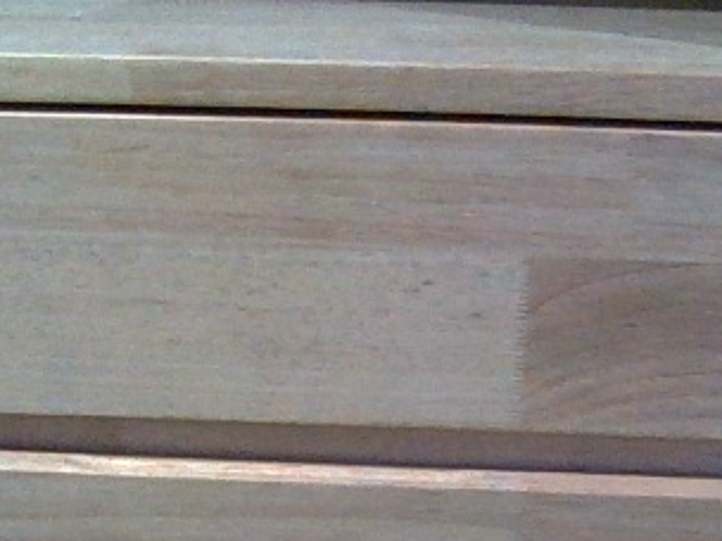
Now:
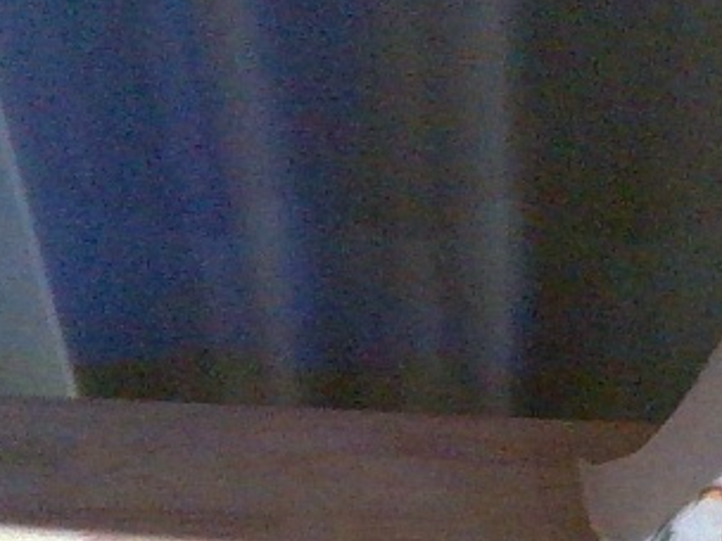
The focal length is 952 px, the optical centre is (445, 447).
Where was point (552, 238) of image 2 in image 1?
out of view
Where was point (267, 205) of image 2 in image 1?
out of view
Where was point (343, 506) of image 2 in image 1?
out of view
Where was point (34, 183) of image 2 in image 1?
out of view
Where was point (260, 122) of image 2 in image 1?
out of view
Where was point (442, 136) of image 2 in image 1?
out of view
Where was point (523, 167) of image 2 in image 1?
out of view
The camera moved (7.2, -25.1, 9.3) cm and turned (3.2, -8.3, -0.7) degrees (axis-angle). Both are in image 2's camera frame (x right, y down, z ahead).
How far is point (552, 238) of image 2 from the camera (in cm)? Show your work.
Same point in image 1: out of view, so can't triangulate
Estimated depth: about 57.1 cm
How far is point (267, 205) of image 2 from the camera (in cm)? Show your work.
Same point in image 1: out of view, so can't triangulate
Estimated depth: about 59.1 cm
